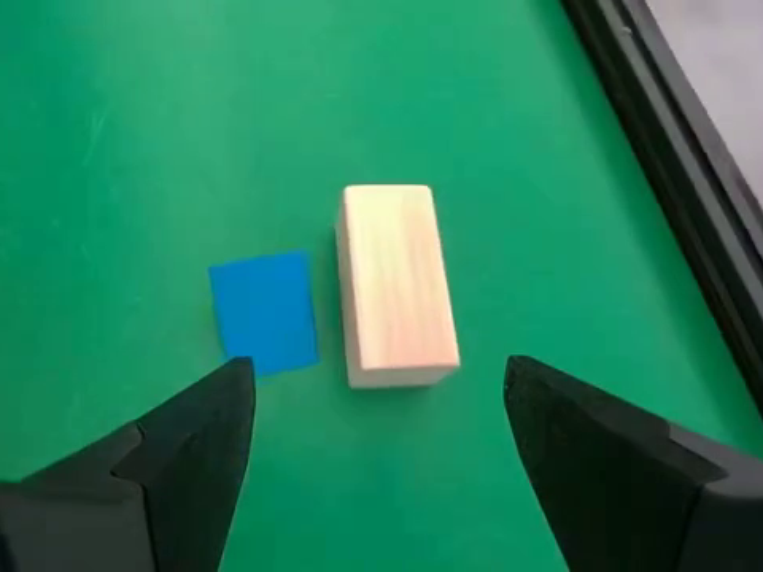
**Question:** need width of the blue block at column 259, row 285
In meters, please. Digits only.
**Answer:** 0.029

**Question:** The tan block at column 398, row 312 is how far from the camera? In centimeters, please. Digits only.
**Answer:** 15.0

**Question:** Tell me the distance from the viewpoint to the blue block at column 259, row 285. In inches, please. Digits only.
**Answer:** 6.1

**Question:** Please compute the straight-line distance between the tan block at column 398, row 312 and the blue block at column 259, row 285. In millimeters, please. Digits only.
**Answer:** 42

